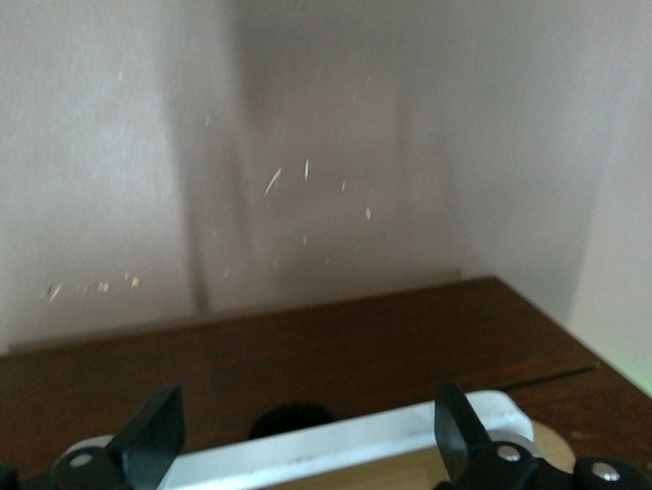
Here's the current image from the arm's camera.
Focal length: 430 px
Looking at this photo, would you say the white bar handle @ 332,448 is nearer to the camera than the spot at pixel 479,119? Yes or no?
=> yes
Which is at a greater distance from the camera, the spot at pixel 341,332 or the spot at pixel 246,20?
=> spot at pixel 341,332
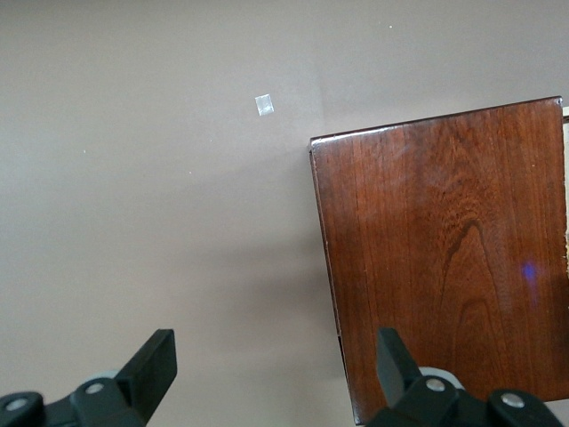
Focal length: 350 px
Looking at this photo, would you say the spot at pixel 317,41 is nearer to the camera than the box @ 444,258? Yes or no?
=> no
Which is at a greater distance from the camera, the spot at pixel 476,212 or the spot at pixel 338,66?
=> spot at pixel 338,66
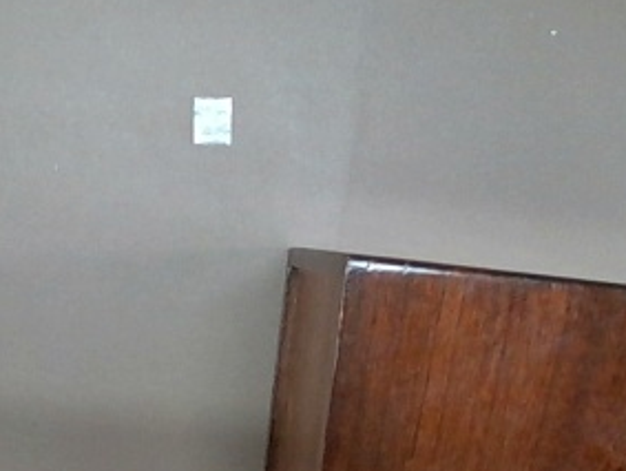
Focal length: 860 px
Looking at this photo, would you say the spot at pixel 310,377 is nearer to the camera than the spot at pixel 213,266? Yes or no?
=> yes
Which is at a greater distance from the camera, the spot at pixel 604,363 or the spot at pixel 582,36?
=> spot at pixel 582,36
